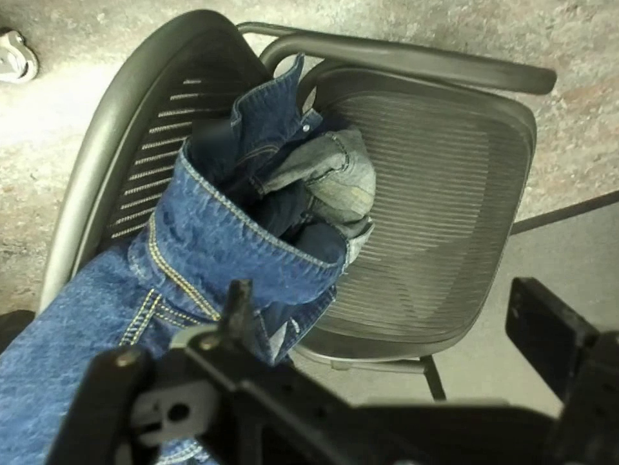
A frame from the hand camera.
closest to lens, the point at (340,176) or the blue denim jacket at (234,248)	the blue denim jacket at (234,248)
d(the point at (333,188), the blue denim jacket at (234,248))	35.1 cm
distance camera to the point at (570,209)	137.3 cm
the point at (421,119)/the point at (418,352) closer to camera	the point at (421,119)
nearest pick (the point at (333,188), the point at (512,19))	the point at (333,188)
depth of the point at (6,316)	128.6 cm
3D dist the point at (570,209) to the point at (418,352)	75.9 cm
